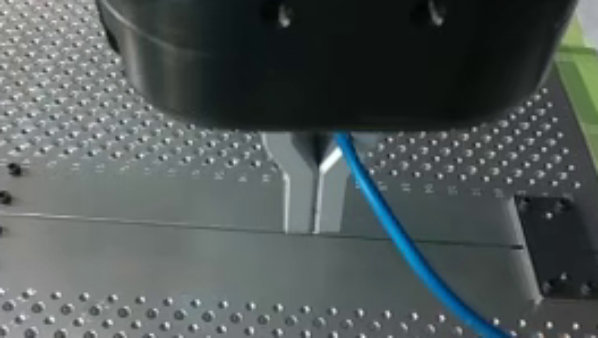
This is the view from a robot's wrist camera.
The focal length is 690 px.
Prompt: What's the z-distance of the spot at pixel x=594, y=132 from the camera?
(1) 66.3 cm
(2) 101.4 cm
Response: (1) 66.3 cm

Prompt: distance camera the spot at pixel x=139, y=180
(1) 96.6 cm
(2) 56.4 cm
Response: (2) 56.4 cm

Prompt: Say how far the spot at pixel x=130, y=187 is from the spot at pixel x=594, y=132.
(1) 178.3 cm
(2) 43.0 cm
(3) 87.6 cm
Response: (2) 43.0 cm

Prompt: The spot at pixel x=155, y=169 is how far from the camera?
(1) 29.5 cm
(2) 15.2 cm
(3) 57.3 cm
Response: (3) 57.3 cm

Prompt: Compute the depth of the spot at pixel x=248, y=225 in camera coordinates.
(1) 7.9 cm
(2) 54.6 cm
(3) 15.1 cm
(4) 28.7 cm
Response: (2) 54.6 cm

